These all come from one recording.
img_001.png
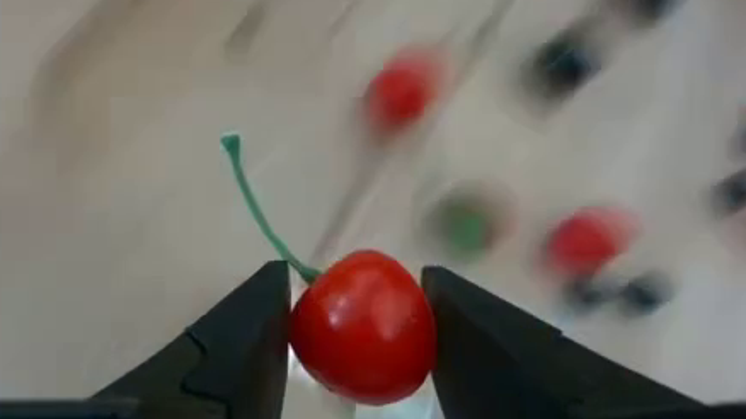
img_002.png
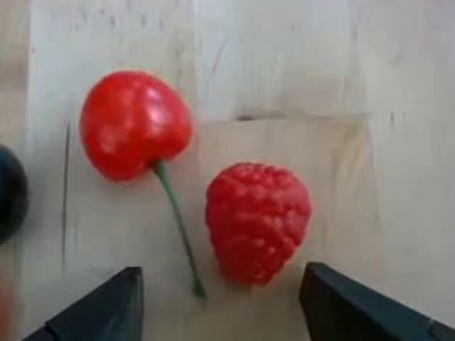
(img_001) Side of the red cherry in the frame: right.
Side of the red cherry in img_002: left.
